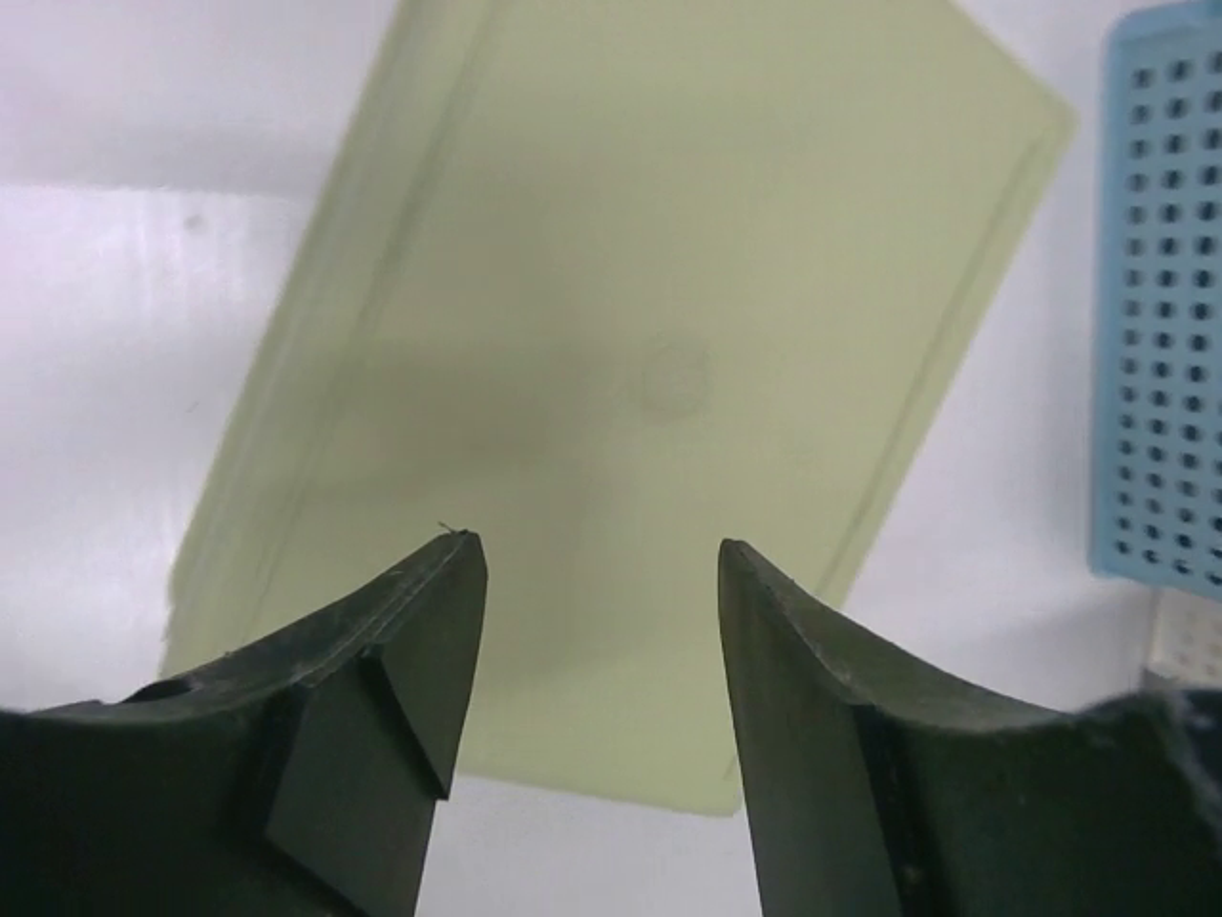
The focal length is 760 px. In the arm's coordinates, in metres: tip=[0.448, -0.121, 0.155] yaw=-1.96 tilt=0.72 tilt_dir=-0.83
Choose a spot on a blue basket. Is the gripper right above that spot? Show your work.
Blue basket: at (1156, 526)
Spot straight below the gripper: (478, 422)
Offset right in the picture ≈ 0.341 m
Offset up in the picture ≈ -0.073 m
Picture right, in the arm's axes = (cos(yaw), sin(yaw)) = (cos(-1.96), sin(-1.96)) = (-0.379, -0.925)
Picture up, in the arm's axes = (-sin(yaw), cos(yaw)) = (0.925, -0.379)
Move = offset right · picture right + offset up · picture up = 0.341 · (-0.379, -0.925) + (-0.073) · (0.925, -0.379) = (-0.197, -0.288) m
Goal = tip + move = (0.448, -0.121) + (-0.197, -0.288) = (0.251, -0.409) m
Length of the move = √((-0.197)² + (-0.288)²) = 0.349 m
Lined up (within 0.02 m)? 0.349 ≥ 0.02, so no
